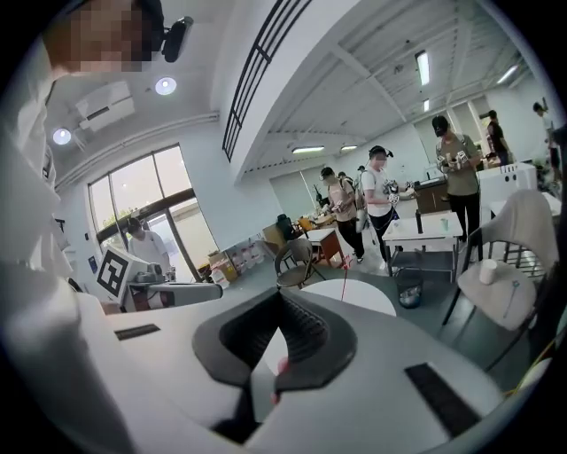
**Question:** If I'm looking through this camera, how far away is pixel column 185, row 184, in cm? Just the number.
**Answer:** 358

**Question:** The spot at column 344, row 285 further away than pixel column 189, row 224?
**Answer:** Nope

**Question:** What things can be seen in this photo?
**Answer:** The photo shows a dark gripper, several people, chairs, tables, large windows and ceiling lights.

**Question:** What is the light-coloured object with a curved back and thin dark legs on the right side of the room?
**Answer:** It is a chair.

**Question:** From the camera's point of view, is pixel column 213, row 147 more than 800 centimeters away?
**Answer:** Nope

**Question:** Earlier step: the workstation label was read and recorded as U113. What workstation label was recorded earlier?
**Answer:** The workstation label recorded earlier was U113.

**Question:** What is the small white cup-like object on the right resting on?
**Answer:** The seat of a chair.

